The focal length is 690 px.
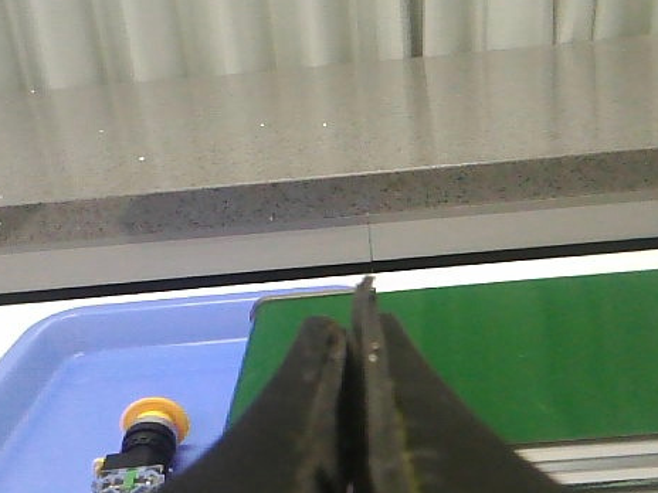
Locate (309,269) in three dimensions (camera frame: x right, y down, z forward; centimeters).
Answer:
(-1.7, 2.1, 63.7)

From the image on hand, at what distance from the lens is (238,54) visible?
1.079 m

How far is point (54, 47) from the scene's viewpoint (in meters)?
1.080

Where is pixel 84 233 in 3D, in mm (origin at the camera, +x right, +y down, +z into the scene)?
(-215, -12, 620)

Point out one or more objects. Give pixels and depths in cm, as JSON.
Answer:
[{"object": "blue tray", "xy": [34, 374], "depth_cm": 50.3}, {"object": "button", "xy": [141, 449], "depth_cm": 39.0}]

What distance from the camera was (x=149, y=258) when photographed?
0.634 meters

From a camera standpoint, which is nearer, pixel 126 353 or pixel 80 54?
pixel 126 353

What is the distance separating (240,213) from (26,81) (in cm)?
68.0

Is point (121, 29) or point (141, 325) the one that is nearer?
point (141, 325)

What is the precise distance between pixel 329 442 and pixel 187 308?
45.9 centimetres

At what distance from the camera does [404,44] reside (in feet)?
3.457

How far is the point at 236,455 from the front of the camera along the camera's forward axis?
0.078 meters

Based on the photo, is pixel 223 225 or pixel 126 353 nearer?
pixel 126 353

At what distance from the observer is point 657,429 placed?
299 mm

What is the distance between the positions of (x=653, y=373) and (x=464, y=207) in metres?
0.289

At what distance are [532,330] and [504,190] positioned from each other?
0.237 meters

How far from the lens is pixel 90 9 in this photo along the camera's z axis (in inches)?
41.50

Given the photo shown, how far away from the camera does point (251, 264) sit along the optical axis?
63.5 centimetres
